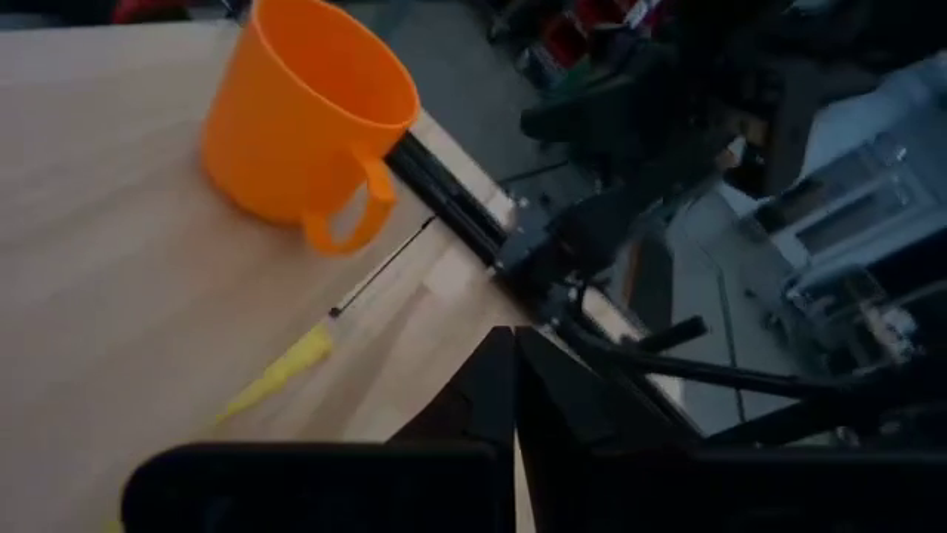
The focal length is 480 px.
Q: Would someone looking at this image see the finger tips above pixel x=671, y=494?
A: Yes.
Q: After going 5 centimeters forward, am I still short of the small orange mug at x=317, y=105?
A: yes
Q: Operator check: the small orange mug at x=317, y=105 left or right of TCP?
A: Left, judging by the image.
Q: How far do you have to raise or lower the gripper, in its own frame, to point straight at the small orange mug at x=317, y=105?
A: You'd move 5.2 centimeters up.
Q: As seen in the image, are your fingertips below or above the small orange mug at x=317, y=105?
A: The fingertips appear below the small orange mug at x=317, y=105 in the image.
